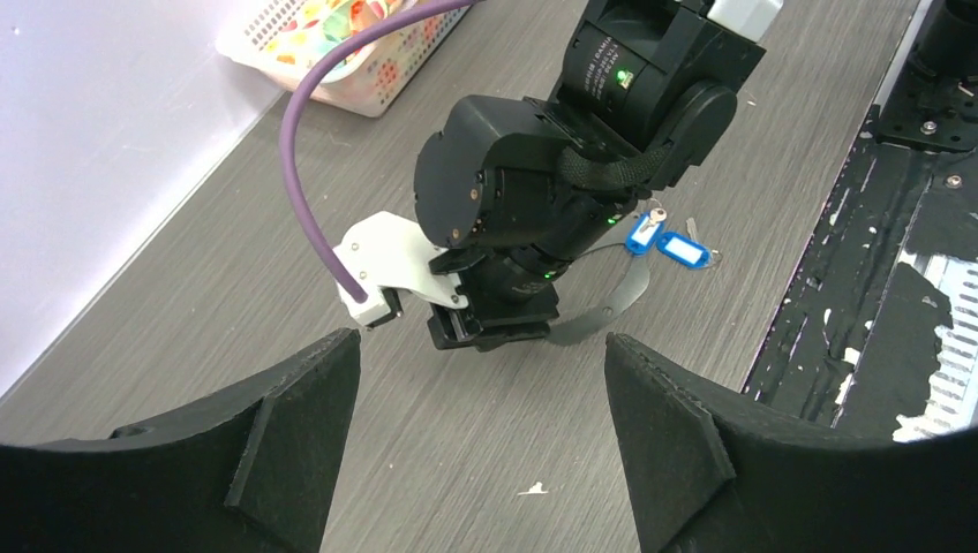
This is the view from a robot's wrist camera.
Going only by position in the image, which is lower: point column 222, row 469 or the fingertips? Point column 222, row 469 is lower in the image.
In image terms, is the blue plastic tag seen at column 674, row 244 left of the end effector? no
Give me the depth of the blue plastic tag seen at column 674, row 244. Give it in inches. 17.5 inches or so.
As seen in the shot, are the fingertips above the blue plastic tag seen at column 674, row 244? No.
